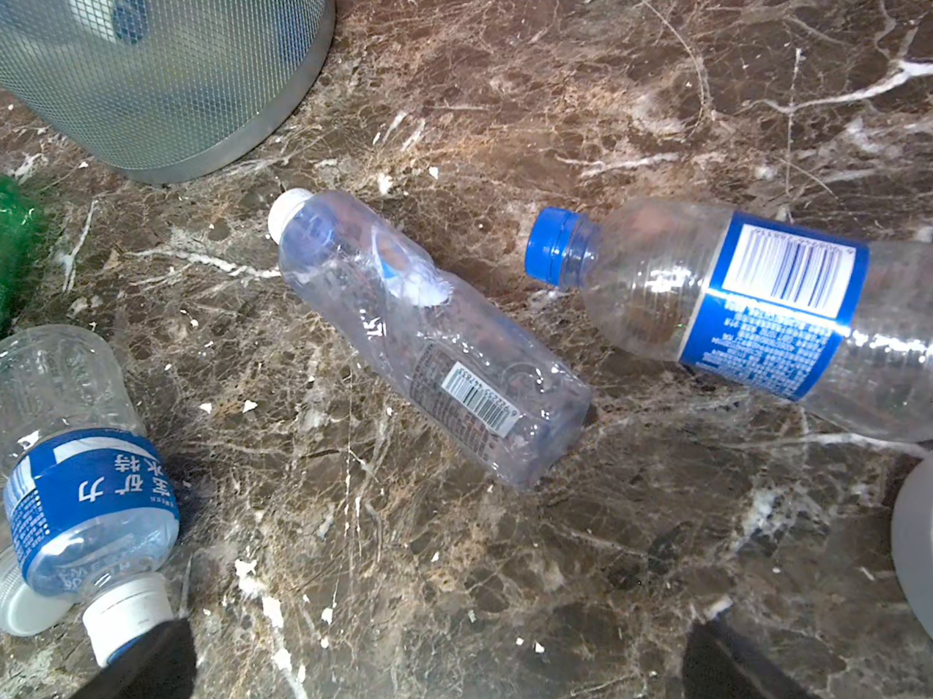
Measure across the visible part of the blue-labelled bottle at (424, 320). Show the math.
True size ≈ 5.1 cm
Opposite edges: (378, 373), (460, 280)
Size in pixels = √((460 - 378)² + (373 - 280)²) = 124 px
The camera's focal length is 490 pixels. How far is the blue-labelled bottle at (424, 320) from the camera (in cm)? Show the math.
Distance = focal length × true size / size in pixels = 490 × 5.1 / 124 = 20.2 cm
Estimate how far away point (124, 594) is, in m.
0.208
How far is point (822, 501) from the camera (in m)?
0.189
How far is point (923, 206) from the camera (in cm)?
21.3
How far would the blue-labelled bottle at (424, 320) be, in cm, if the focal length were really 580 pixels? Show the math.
Distance = focal length × true size / size in pixels = 580 × 5.1 / 124 = 23.9 cm
